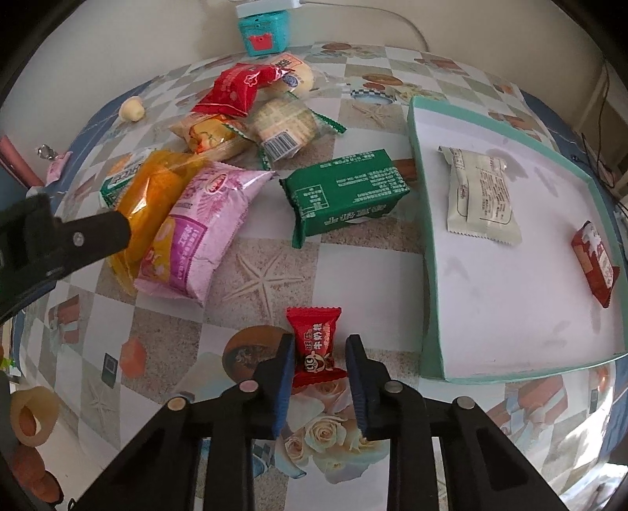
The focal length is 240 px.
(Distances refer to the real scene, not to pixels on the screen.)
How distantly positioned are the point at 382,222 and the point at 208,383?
151 millimetres

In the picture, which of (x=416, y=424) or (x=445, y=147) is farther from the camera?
(x=445, y=147)

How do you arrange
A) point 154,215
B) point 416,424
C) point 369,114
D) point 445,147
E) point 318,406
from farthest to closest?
point 369,114, point 445,147, point 154,215, point 318,406, point 416,424

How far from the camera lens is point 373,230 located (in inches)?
5.99

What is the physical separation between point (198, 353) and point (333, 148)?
18.3 centimetres

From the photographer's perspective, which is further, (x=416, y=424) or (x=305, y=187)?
(x=305, y=187)

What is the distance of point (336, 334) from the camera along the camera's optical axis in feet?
0.432

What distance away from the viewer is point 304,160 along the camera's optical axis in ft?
0.579

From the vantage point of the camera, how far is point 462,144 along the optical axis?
6.96 inches

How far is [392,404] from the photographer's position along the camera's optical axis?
0.071 meters

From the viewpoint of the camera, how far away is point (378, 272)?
0.142 meters

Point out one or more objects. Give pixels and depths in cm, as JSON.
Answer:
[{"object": "pale packet", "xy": [481, 197], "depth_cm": 13.5}, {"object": "teal-rimmed tray", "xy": [428, 252], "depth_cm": 12.4}, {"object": "checked tablecloth", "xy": [267, 271], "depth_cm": 14.6}]

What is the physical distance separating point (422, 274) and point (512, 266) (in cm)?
7.8

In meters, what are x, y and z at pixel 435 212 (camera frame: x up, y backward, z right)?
(0.046, -0.152, 0.082)

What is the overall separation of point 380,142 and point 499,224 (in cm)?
11.9

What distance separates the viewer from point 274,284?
0.143 metres

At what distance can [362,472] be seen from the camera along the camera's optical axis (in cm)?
10.2

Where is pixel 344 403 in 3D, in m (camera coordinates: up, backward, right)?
(-0.069, -0.118, 0.014)
